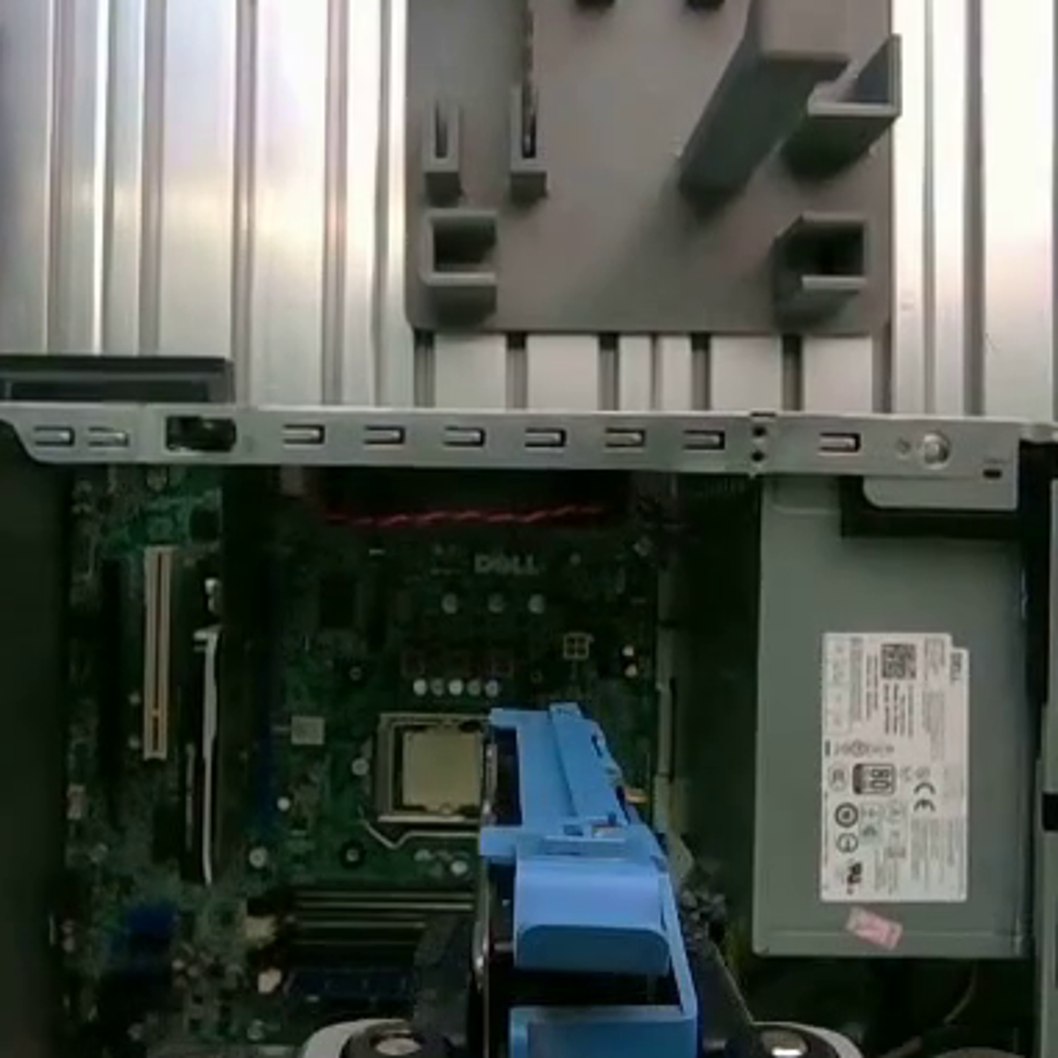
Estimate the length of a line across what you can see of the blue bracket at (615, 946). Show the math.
Actual span ≈ 2.1 cm
Edges: (515, 956), (681, 941)
Apparent span = √((681 − 515)² + (956 − 941)²) = 167 px
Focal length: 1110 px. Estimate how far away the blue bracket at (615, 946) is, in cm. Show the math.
Distance = focal length × actual span / apparent span = 1110 × 2.1 / 167 = 14.0 cm
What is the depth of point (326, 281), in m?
0.470
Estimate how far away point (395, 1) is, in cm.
47.2
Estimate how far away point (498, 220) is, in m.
0.431
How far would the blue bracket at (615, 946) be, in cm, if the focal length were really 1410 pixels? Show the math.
Distance = focal length × actual span / apparent span = 1410 × 2.1 / 167 = 17.7 cm
